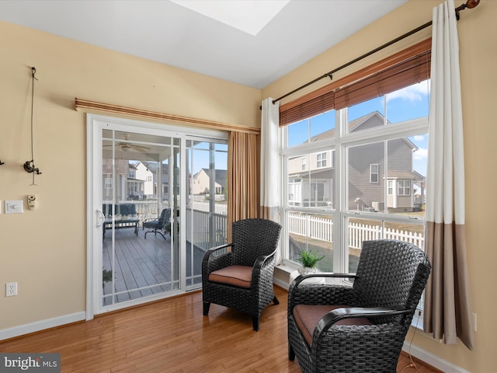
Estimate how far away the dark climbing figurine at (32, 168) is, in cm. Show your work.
Edge pixels: (27, 160), (37, 174)
Real size ≈ 16.0 cm
Apparent size = √((37 − 27)² + (174 − 160)²) = 17 px
Focal length ≈ 240 px
Distance from the camera = focal length × real size ÷ apparent size = 240 × 16.0 ÷ 17 = 225.9 cm
